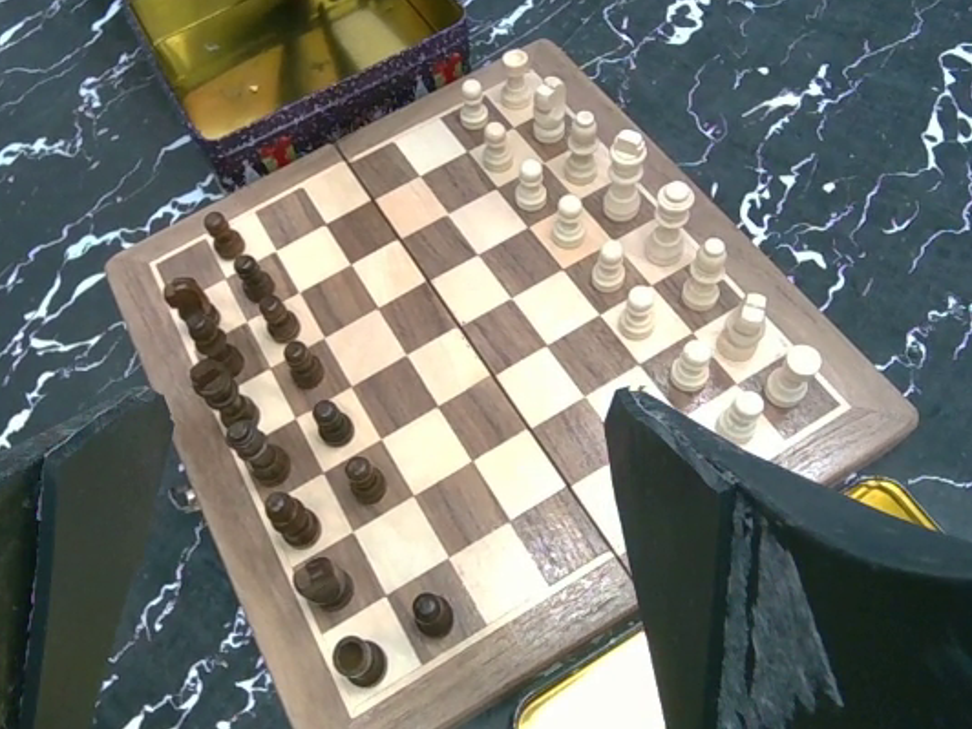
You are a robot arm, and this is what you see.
Measured along the approach axis, the fingertips are short of the dark pawn located at <289, 516> by 58 millimetres.
Measured from the fingertips, the board located at <457, 318> is 234 millimetres away.
The side offset from the fingertips to the gold tray located at <258, 41> works out to 98 millimetres left.
